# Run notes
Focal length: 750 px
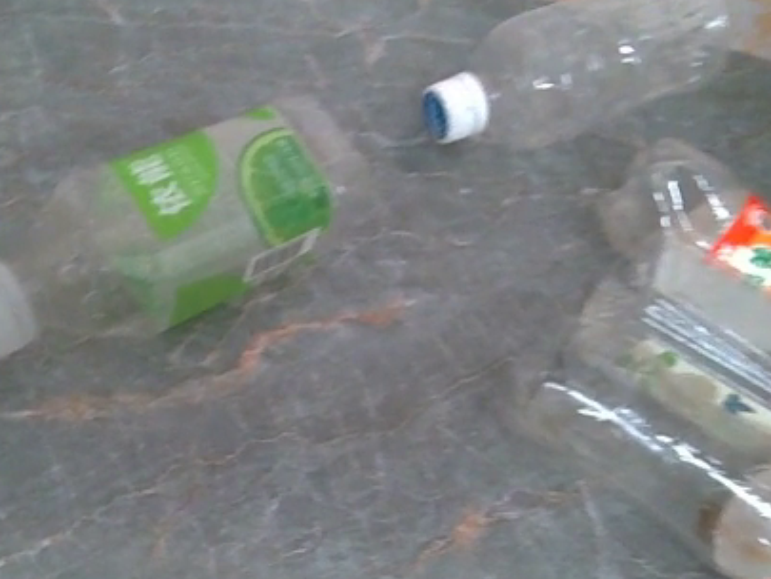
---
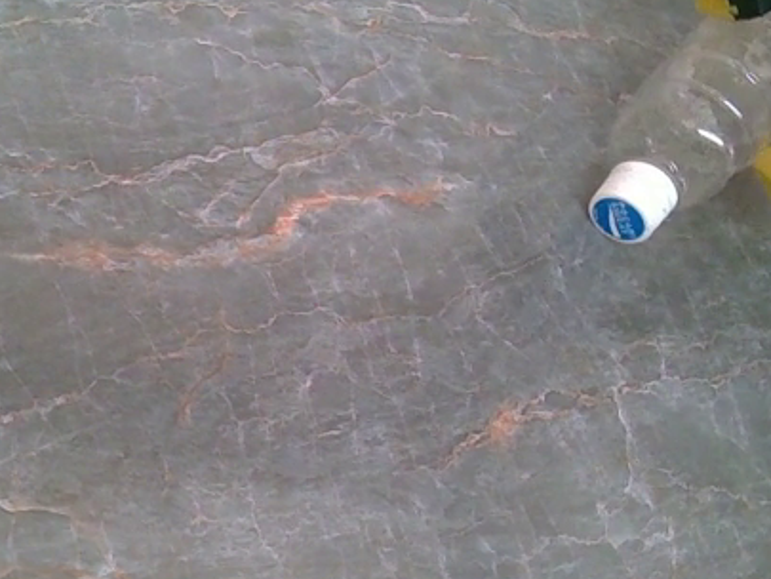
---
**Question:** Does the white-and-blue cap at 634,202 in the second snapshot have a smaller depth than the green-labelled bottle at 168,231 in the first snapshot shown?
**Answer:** No.

